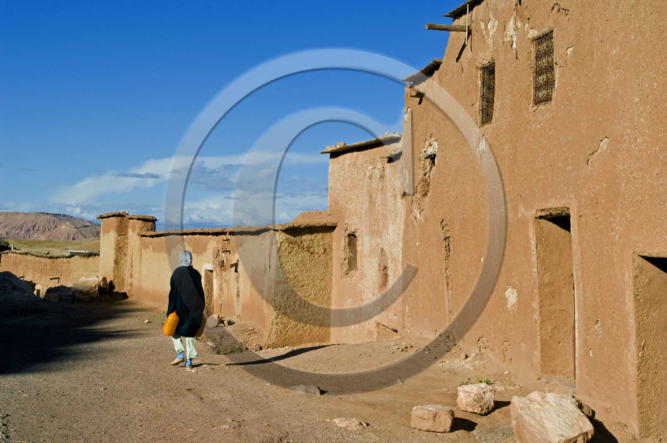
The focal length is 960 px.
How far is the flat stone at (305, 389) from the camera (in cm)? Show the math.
Opposite edges: (290, 388), (320, 392)
Real span ≈ 33.6 cm
Span in the image = sqrt((320 - 290)^2 + (392 - 388)^2) = 30 px
Distance = focal length * real span / span in the image = 960 * 33.6 / 30 = 1075.2 cm
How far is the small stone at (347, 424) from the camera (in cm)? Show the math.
Opposite edges: (331, 421), (367, 426)
Real span ≈ 32.2 cm
Span in the image = sqrt((367 - 331)^2 + (426 - 421)^2) = 36 px
Distance = focal length * real span / span in the image = 960 * 32.2 / 36 = 858.7 cm
